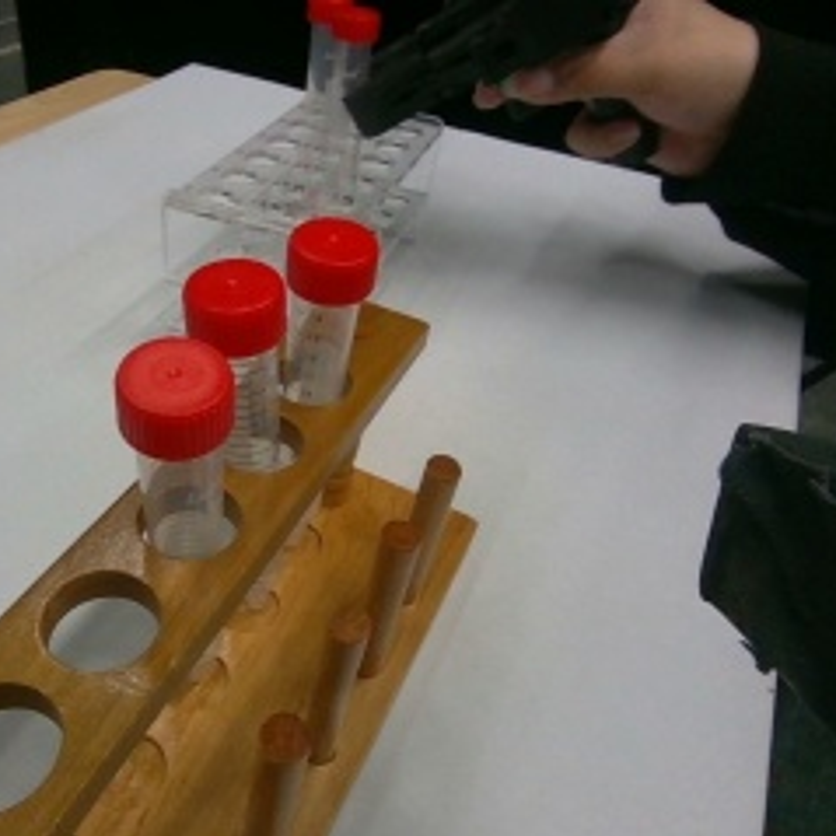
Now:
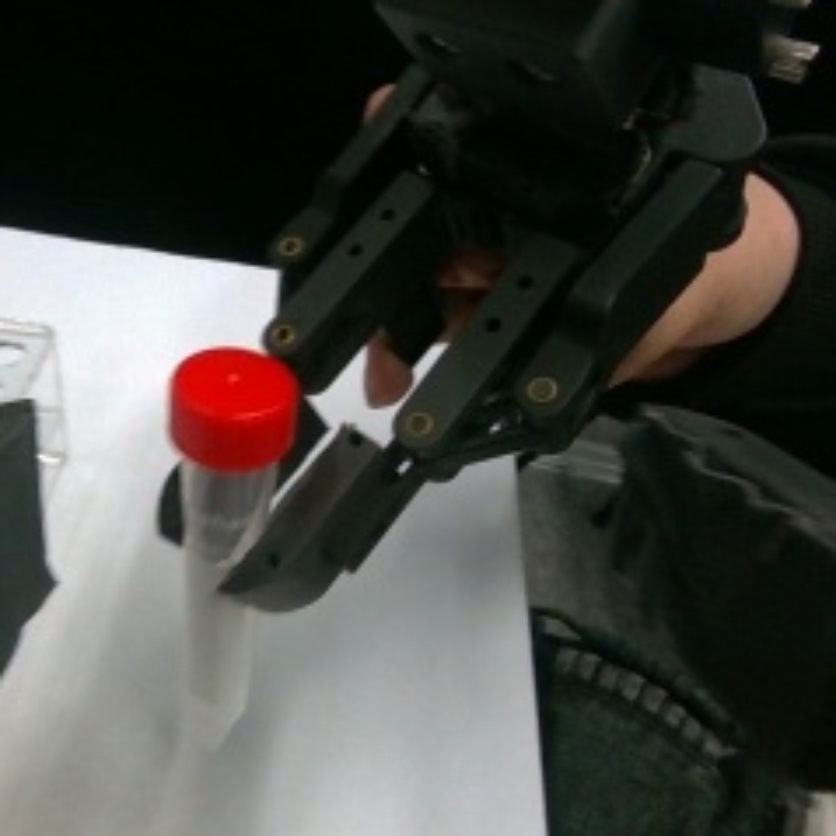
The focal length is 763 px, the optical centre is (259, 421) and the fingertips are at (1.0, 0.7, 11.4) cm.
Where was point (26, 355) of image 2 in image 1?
[410, 148]
